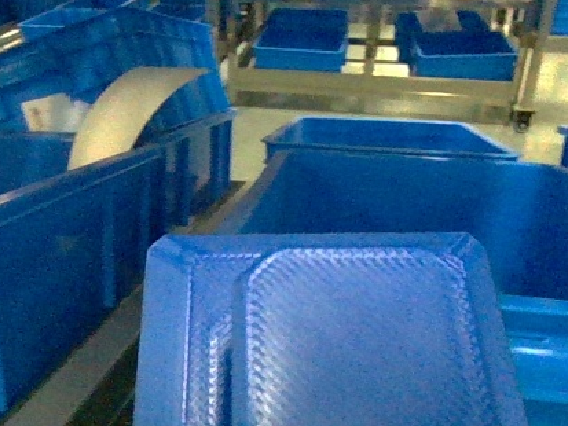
camera to the white roll located at [128, 107] distance pls
Measure in millimetres.
Answer: 641
What's the distance from my viewpoint to the surface at [158, 30] in millimetres?
Answer: 796
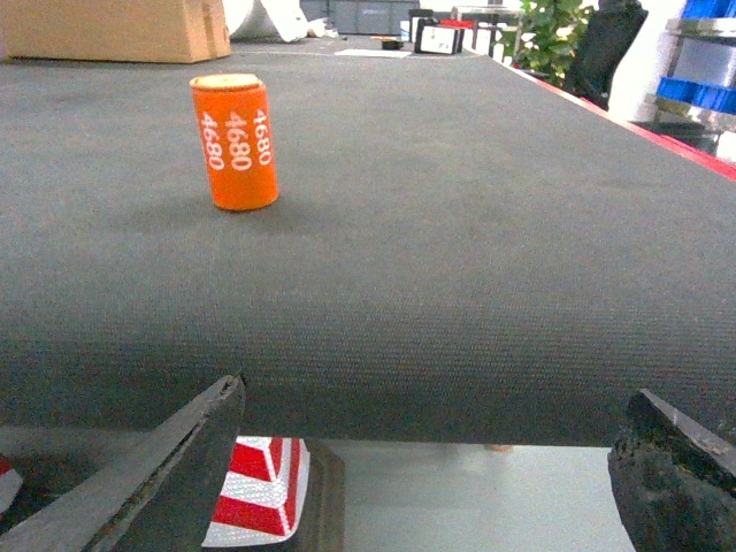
camera to the orange cap located at [235, 140] distance pls
Measure in millimetres.
Answer: 292
What's the distance from my viewpoint to the surface at [434, 409] in millimetres?
Answer: 233
